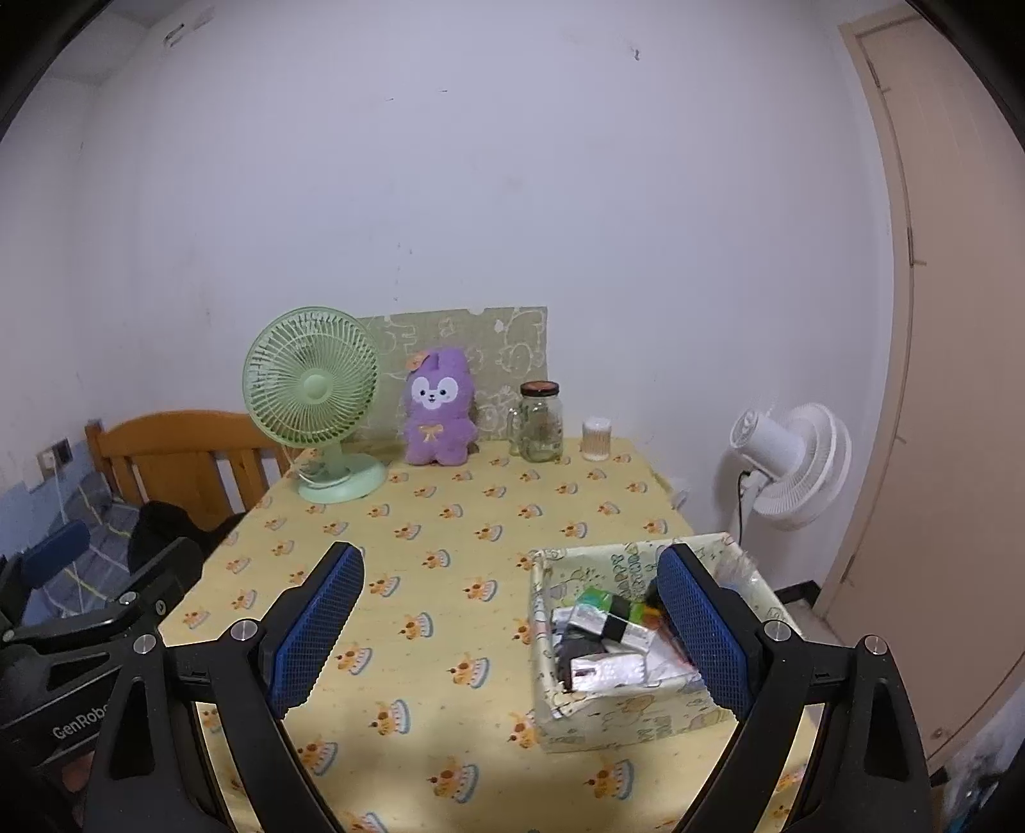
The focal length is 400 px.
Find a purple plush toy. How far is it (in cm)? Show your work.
Position in the image: (439, 389)
Opposite edges: (440, 349), (440, 464)
Span in pixels = 464 - 349 = 115 px
True span ≈ 22.1 cm
Depth = focal length * true span / span in pixels = 400 * 22.1 / 115 = 76.9 cm
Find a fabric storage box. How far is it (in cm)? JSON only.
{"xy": [574, 721], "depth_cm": 20.0}
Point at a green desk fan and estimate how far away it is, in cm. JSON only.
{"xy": [311, 368], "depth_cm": 49.9}
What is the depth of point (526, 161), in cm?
63.1
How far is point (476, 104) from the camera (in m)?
0.576
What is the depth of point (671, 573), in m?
0.101
